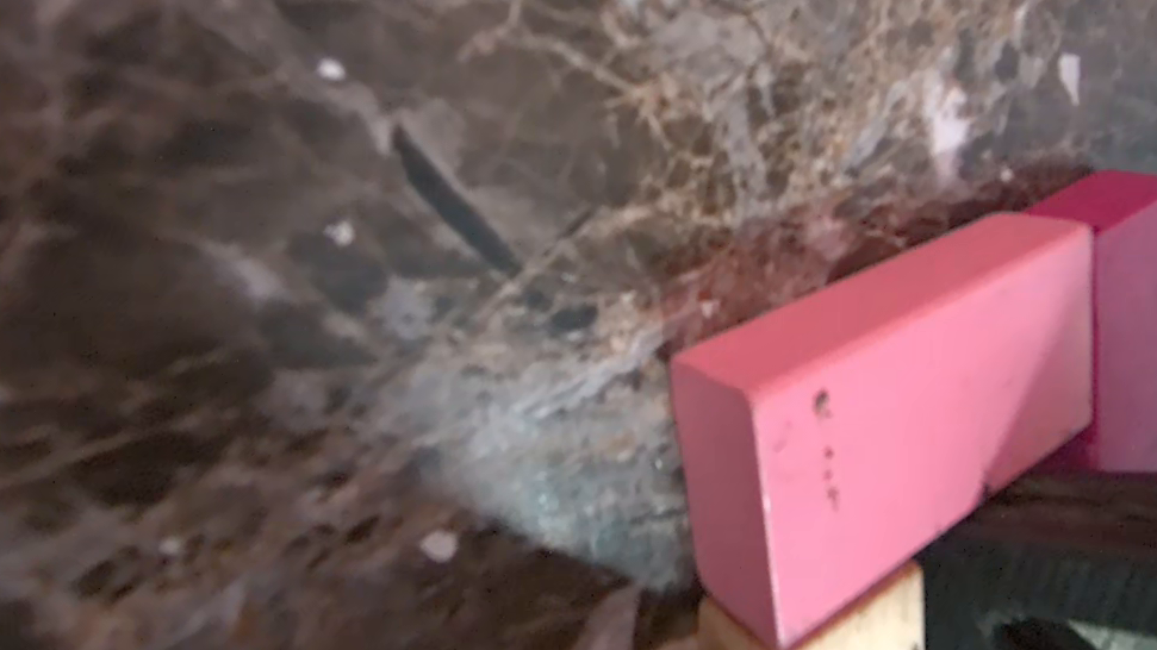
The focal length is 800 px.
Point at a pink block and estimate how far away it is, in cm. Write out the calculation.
Position in the image: (885, 399)
Edges: (839, 281), (949, 526)
Size in the image = sqrt((949 - 839)^2 + (526 - 281)^2) = 269 px
Actual size: about 3.1 cm
Depth = focal length * actual size / size in the image = 800 * 3.1 / 269 = 9.2 cm
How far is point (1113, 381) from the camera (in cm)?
11.8
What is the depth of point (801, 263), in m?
0.098
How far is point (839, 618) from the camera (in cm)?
9.1
